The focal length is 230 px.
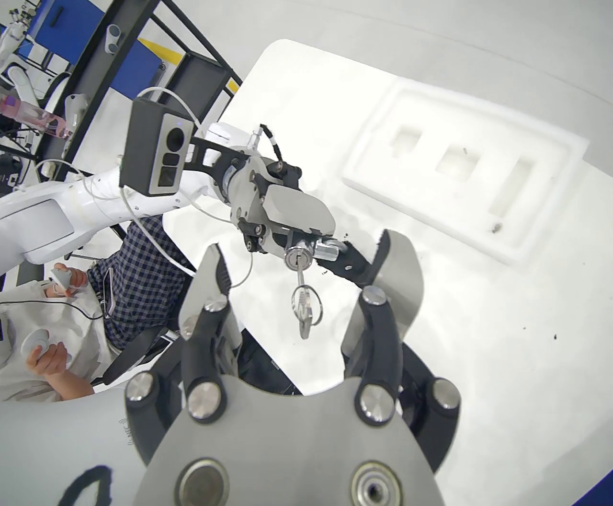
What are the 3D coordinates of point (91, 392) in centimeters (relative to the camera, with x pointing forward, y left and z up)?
(65.7, 62.9, -45.3)

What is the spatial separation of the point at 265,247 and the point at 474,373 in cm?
38.7

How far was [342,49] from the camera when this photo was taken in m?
1.145

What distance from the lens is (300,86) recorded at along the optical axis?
51.0cm

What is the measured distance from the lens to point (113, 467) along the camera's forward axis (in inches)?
10.00

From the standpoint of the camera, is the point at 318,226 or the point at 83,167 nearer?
the point at 318,226

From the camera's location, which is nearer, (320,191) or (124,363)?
(320,191)

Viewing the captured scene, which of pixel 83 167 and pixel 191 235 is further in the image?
pixel 83 167

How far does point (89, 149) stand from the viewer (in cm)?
204.3

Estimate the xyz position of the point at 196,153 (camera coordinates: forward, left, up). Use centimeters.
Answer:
(23.6, 10.6, 9.5)

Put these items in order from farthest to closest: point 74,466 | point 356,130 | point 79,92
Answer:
point 79,92 → point 356,130 → point 74,466

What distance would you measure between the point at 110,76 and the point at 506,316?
1124mm

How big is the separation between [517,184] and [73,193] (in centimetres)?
65.5

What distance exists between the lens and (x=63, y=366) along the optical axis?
1.961 feet

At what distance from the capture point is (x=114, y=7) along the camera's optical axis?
2.313 ft

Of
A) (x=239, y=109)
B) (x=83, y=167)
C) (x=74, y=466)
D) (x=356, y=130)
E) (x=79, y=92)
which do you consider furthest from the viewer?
(x=83, y=167)

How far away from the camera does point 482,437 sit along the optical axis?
318 millimetres

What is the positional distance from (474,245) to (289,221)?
0.322 meters

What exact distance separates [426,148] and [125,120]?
2.350 meters

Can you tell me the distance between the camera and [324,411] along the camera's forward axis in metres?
0.059

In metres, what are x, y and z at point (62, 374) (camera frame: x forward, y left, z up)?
(0.592, 0.659, -0.364)

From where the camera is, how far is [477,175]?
1.111 ft

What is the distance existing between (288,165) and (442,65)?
1.228 metres
